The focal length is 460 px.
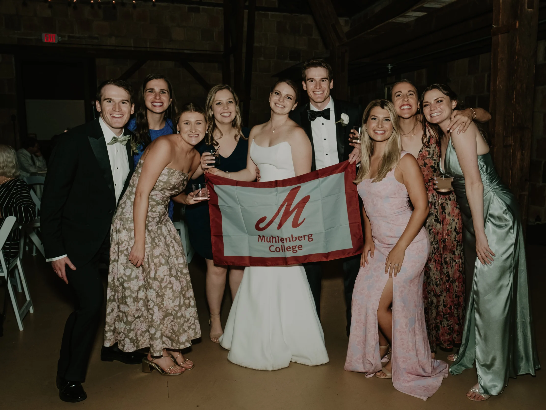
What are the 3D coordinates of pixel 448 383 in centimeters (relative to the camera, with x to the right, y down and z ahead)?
(110, 111, 285)

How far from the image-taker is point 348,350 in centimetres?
296

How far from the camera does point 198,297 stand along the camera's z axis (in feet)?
15.3

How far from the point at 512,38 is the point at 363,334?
85.0 inches

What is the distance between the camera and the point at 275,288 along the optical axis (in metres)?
3.05

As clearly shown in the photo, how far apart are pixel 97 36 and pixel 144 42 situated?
108 centimetres

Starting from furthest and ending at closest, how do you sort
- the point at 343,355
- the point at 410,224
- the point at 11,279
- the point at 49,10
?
the point at 49,10 > the point at 11,279 > the point at 343,355 > the point at 410,224

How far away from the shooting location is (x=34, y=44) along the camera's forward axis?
10655 mm

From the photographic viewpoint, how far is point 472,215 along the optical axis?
2653 millimetres

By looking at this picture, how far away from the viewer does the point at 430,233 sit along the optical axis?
3.10m

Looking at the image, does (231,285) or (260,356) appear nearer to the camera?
(260,356)

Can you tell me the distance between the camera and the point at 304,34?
12.5 metres

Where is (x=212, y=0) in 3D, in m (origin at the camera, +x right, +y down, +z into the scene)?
(-1.52, -5.14, 11.69)

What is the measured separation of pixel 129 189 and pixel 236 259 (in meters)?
0.82

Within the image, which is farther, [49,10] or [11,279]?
[49,10]

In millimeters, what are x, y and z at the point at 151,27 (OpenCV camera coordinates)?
(-2954, -4313, 11348)

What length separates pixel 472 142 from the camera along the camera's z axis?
2.59m

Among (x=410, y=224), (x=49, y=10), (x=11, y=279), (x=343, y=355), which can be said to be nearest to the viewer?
(x=410, y=224)

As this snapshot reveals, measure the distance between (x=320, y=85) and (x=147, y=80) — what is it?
4.32 ft

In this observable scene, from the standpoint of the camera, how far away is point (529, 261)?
5.87 meters

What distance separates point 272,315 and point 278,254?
402mm

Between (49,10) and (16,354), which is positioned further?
(49,10)

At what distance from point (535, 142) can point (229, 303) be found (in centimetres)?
603
